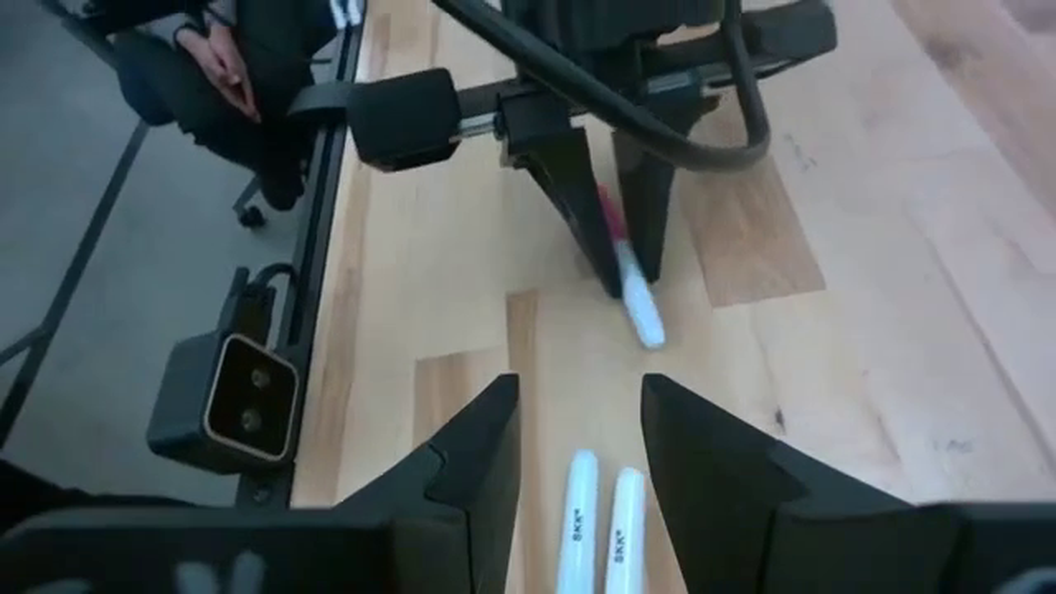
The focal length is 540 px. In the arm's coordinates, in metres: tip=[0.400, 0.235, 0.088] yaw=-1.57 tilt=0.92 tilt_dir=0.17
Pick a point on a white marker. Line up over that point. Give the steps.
White marker: pixel (581, 492)
Spot straight below the gripper: (621, 492)
Error right in the image ≈ -0.014 m
Error up in the image ≈ 0.000 m
Image right, in the arm's axes = (cos(yaw), sin(yaw)) = (cos(-1.57), sin(-1.57)) = (0.001, -1.000)
Image up, in the arm's axes = (-sin(yaw), cos(yaw)) = (1.000, 0.001)
Move = error right × image right + error up × image up = -0.014 × (0.001, -1.000) + 0.000 × (1.000, 0.001) = (0.000, 0.014) m
Target = tip + move = (0.400, 0.235) + (0.000, 0.014) = (0.400, 0.249) m
Length of the move = √(0.000² + 0.014²) = 0.014 m
Already lined up (within 0.02 m)? 0.014 < 0.02, so yes
